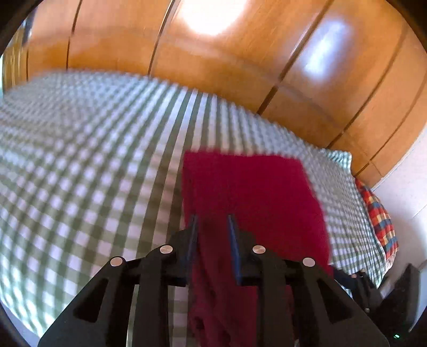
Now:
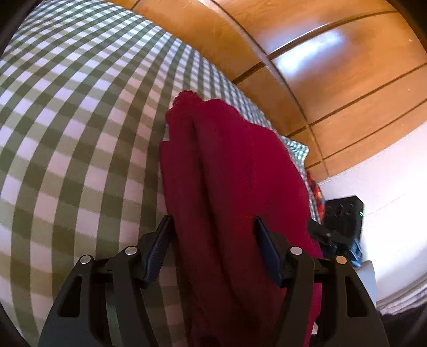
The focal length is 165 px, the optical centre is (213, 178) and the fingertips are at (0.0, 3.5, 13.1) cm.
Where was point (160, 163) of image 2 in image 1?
[183, 198]
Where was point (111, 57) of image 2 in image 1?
[142, 130]
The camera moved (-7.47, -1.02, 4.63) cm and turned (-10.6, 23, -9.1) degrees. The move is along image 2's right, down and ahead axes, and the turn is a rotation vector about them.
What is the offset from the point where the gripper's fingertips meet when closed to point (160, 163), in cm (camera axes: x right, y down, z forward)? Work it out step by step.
Same point in image 1: (183, 198)
Lens distortion: small
Without the rotation = (183, 198) rotated by (10.6, -23, 9.1) degrees = (104, 156)
Parallax in x = 104 − 160 = -56 px
Pixels from centre = 104 − 213 = -109 px
Depth = (focal length × move right − pixels from centre × move ahead) / parallax = (165 × (-7.47) − (-109) × 4.63) / (-56) = (-1232.55 − (-504.67)) / (-56) = -727.88 / (-56) = 13.0 cm
Right of the camera ≈ -4.3 cm
Down from the camera ≈ -1.3 cm
Offset = (right, down, depth) − fingertips = (-4.3, -1.3, 13.0) − (0.0, 3.5, 13.1) = (-4.3, -4.8, -0.1) cm
If I closed now, would that point be between the fingertips? no
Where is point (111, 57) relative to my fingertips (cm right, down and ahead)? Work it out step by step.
Same point in image 1: (142, 130)
Lens distortion: too large to triangulate
Estimated depth ≈ 12.0 cm
Right of the camera ≈ -11.5 cm
Down from the camera ≈ -13.6 cm
Offset = (right, down, depth) − fingertips = (-11.5, -13.6, 12.0) − (0.0, 3.5, 13.1) = (-11.5, -17.1, -1.1) cm
If I closed now, would that point be between the fingertips? no
